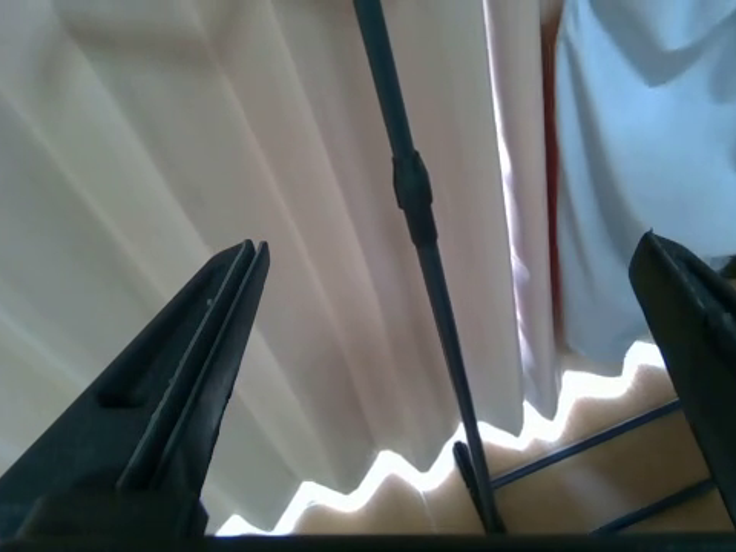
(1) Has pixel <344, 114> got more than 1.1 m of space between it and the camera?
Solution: no
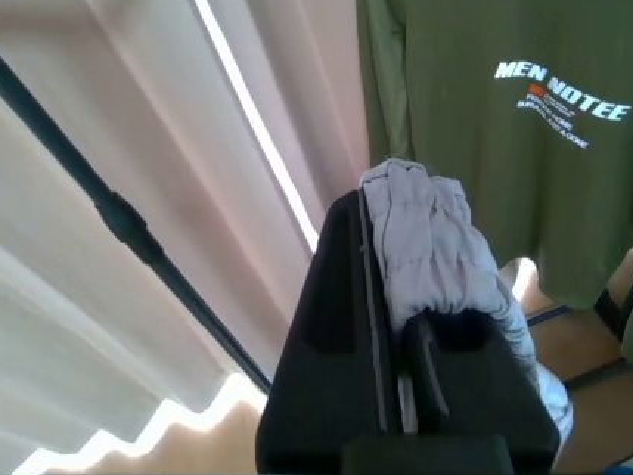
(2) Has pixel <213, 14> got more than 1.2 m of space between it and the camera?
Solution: no
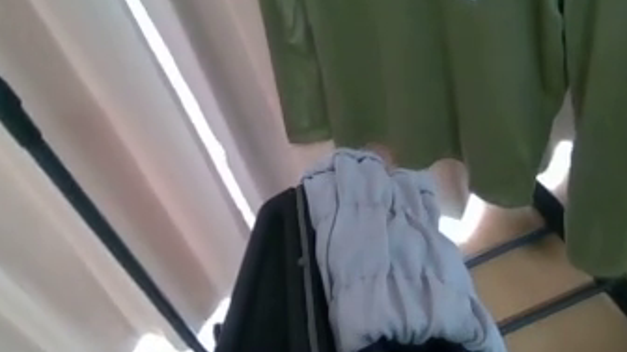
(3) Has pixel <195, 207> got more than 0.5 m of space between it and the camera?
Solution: yes
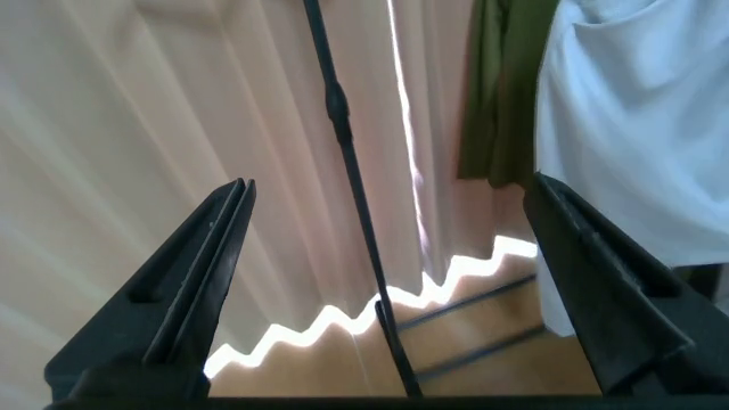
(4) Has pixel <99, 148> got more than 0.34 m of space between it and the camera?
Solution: yes
